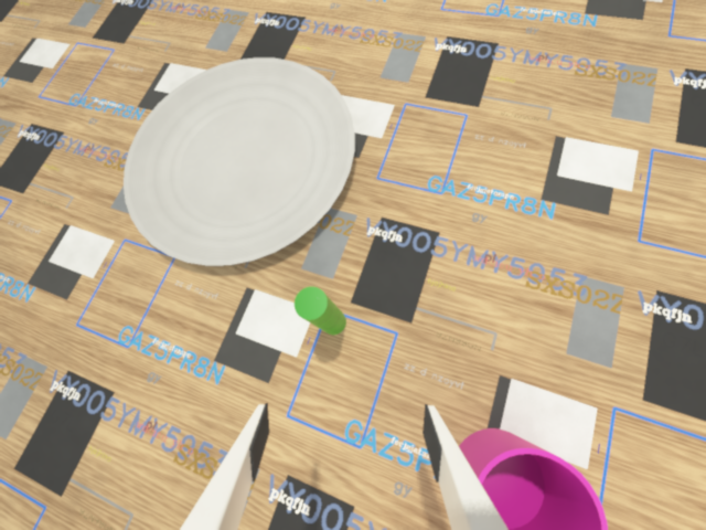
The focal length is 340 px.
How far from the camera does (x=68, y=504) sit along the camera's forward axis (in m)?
0.306

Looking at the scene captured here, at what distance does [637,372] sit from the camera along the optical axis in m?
0.278

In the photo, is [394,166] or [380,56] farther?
[380,56]

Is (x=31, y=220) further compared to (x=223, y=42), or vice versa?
(x=223, y=42)

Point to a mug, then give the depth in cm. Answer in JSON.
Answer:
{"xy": [532, 484], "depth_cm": 26.1}

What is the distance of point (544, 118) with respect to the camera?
36.1 centimetres

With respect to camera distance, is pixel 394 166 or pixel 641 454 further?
pixel 394 166

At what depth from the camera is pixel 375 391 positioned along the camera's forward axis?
300 mm

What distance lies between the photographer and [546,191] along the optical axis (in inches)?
13.22

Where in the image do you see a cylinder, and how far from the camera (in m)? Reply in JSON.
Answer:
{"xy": [319, 310], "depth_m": 0.239}

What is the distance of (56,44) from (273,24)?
334 mm

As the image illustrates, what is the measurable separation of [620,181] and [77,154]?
61.5 cm

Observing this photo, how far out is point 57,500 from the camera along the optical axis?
308mm

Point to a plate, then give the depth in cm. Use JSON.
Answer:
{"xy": [238, 161], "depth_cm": 39.2}

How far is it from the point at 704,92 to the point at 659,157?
0.092m

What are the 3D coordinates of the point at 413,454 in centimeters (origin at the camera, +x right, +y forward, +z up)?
(4.9, 28.2, -15.4)

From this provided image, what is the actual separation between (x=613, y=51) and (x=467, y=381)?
1.275 ft

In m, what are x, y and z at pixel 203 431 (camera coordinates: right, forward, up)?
(-0.134, 0.310, -0.149)

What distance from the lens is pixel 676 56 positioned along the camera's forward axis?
0.362m

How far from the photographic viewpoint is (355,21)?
0.441 metres
